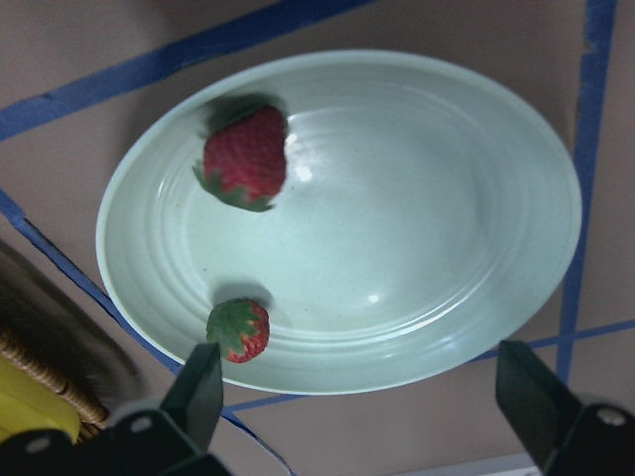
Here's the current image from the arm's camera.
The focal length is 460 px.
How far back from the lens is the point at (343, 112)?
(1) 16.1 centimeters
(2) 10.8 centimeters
(1)
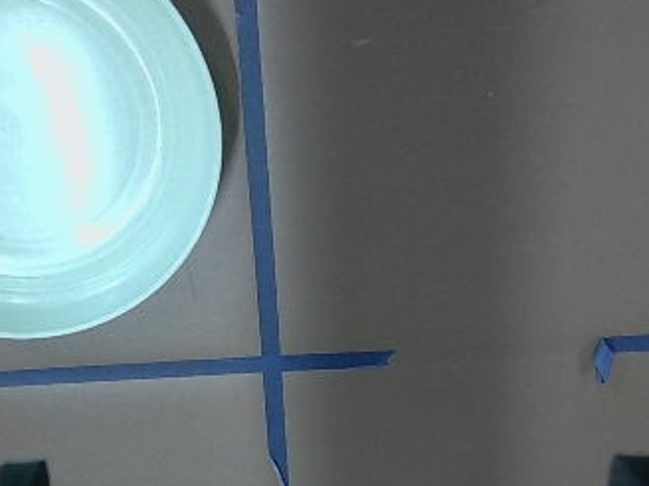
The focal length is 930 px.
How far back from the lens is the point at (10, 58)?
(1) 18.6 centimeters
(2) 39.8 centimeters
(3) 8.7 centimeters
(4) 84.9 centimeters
(2)
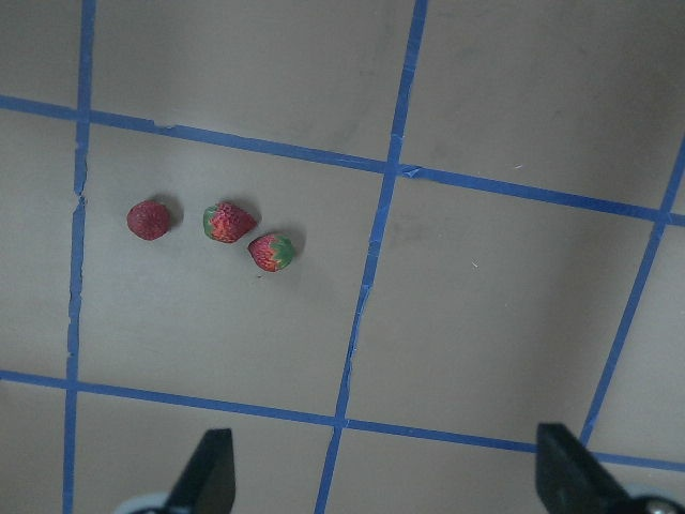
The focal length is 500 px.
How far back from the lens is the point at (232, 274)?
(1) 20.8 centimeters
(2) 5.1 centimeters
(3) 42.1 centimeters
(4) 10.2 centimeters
(3)
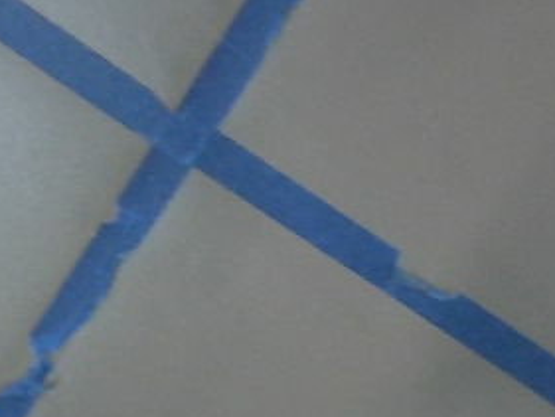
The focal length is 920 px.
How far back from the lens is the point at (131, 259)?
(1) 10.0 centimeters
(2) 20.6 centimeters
(2)
